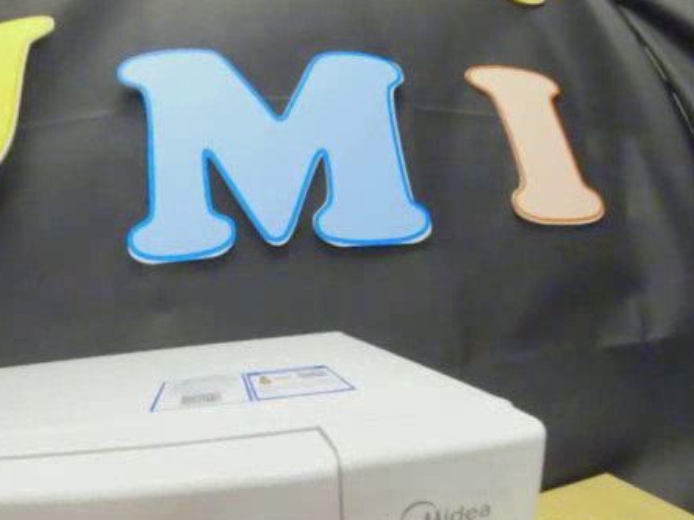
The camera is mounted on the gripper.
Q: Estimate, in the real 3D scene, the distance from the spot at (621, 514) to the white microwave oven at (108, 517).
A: Roughly 60.2 cm.
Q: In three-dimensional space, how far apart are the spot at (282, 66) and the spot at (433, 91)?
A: Just about 21.2 cm.
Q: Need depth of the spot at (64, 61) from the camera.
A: Approximately 51.6 cm.
